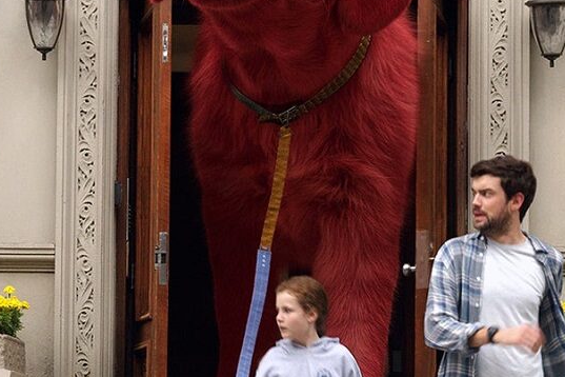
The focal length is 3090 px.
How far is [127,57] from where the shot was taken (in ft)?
51.2

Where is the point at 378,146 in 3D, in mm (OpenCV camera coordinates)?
(442, -192, 14255)

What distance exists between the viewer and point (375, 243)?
1418 centimetres

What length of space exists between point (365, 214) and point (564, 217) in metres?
1.24

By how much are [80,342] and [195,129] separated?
1203 millimetres

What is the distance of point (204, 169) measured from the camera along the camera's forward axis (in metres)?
15.2

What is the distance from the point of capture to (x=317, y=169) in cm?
1410

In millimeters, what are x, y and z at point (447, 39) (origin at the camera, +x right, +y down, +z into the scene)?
(840, -757, 15716)

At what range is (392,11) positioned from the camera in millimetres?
13630

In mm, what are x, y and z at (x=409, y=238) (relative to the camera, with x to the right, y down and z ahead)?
(732, 287, 17778)

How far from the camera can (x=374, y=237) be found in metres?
14.2

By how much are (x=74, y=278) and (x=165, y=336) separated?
65 centimetres

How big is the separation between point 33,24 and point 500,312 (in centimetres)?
489

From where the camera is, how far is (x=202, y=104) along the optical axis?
588 inches

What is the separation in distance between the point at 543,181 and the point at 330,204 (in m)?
1.27

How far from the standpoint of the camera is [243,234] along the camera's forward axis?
15632 mm

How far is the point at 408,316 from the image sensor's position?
18477mm

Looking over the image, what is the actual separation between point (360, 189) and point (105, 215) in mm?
1483
